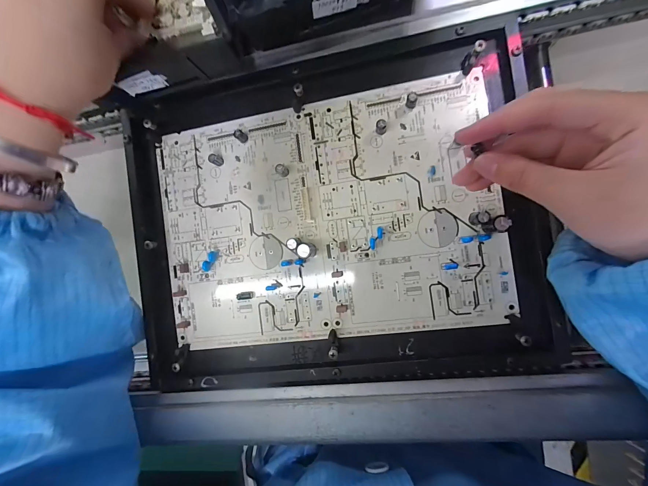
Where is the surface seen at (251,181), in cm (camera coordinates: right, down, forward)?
(-6.4, -5.4, 25.0)

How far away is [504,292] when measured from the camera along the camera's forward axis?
0.215 m

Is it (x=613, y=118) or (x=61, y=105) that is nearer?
(x=613, y=118)

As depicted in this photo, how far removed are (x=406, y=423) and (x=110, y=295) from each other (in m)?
0.229

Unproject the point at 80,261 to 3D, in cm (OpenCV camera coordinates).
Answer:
(-14.3, 1.1, 16.7)

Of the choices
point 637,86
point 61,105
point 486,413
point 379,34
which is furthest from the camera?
point 637,86

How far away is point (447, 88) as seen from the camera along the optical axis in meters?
0.224

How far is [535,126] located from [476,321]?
140 millimetres

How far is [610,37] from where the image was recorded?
1.044ft

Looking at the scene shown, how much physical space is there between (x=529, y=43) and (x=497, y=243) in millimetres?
185

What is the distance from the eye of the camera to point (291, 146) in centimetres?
24.4

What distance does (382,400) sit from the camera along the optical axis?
0.726 ft

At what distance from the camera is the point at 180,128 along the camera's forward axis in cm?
26.2

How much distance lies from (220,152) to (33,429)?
22.1 centimetres

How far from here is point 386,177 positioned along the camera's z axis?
231mm

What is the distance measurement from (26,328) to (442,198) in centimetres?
27.6

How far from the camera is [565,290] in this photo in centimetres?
15.4

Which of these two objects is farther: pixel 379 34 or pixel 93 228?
pixel 379 34

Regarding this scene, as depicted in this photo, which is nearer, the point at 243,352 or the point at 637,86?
the point at 243,352

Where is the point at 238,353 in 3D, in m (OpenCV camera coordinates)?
(-0.075, 0.097, 0.249)

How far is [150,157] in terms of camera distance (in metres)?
0.263

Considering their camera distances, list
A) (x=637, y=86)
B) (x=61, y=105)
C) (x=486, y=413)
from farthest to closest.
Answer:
(x=637, y=86), (x=486, y=413), (x=61, y=105)

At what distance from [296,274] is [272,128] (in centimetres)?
12.9
